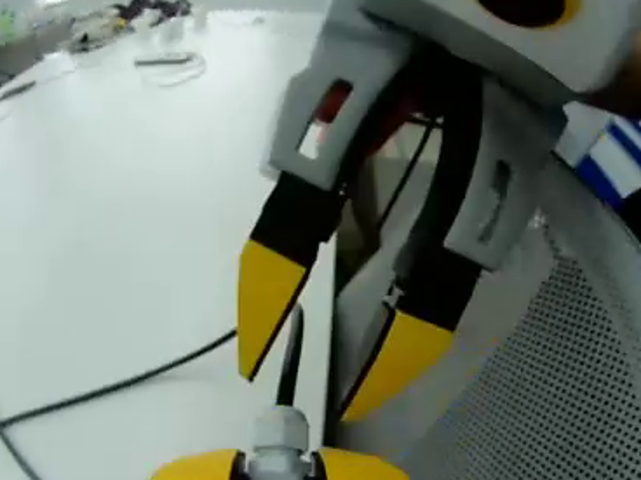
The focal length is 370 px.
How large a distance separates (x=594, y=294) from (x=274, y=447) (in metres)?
0.165

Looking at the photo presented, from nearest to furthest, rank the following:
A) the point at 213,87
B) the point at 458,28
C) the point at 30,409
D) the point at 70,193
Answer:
the point at 458,28 < the point at 30,409 < the point at 70,193 < the point at 213,87

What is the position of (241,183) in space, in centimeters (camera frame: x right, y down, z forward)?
(-10.4, -7.7, 48.4)

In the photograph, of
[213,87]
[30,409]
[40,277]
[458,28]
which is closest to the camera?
[458,28]

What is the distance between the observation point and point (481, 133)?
0.101m

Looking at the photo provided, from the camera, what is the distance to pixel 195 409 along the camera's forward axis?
26.7cm

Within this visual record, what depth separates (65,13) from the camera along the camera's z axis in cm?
160.3

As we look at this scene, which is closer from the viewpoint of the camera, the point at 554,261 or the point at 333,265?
the point at 554,261

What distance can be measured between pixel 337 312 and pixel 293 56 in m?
0.817

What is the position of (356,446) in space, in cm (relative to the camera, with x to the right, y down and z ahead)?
(3.2, 16.0, 25.8)

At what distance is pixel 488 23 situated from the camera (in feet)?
0.241

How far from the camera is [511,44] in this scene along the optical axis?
0.248 ft

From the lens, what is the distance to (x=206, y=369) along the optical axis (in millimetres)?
294

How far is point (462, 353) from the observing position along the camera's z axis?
0.212m

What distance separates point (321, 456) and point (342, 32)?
12.8 centimetres

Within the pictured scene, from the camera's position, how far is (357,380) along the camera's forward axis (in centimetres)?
11.2

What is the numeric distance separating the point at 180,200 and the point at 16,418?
325 mm

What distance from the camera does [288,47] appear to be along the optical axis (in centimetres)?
99.4

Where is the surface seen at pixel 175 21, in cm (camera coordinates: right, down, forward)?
(-47.7, -79.3, 107.0)

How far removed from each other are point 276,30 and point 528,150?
132.3cm

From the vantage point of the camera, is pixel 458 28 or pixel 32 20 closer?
pixel 458 28

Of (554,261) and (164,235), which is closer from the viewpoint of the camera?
(554,261)

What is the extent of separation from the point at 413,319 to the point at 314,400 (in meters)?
0.212
